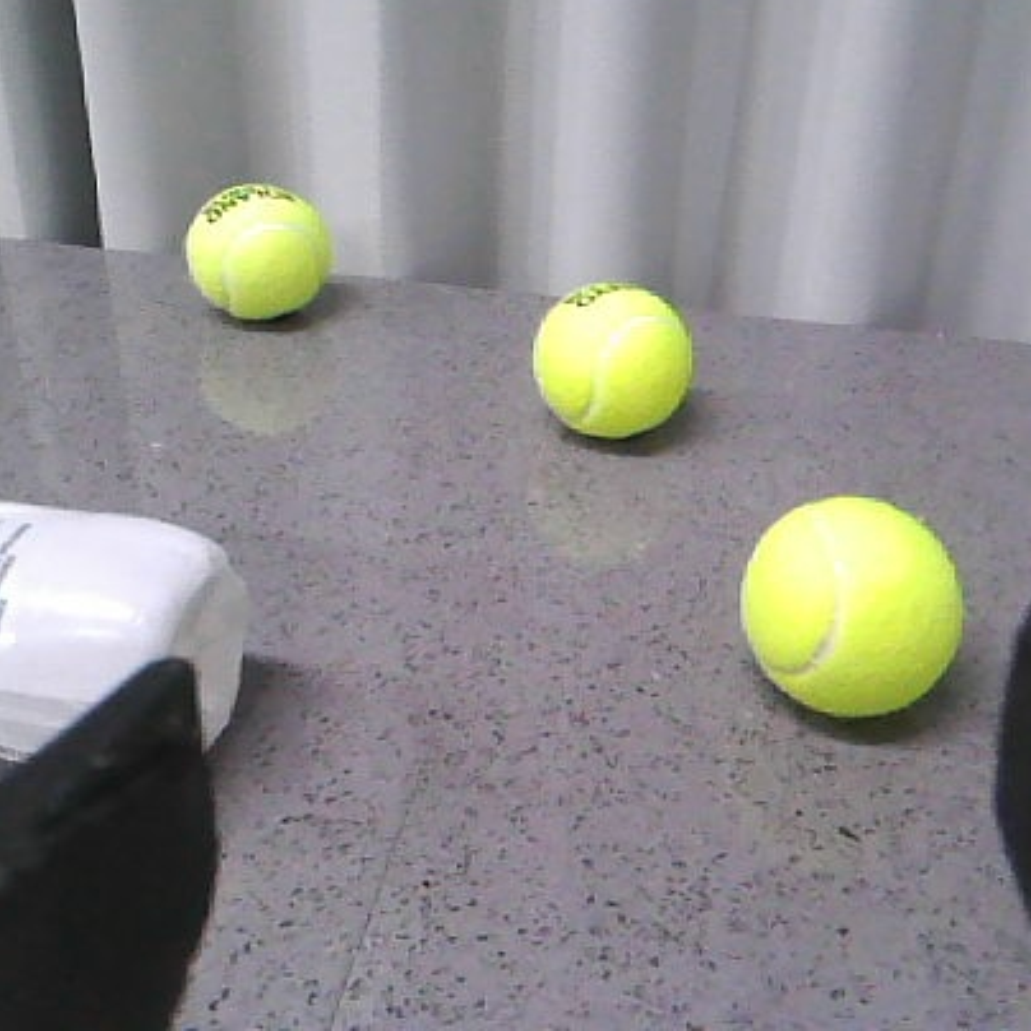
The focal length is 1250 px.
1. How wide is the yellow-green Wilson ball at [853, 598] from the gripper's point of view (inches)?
2.6
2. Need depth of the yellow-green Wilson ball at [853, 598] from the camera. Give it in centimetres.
36.5
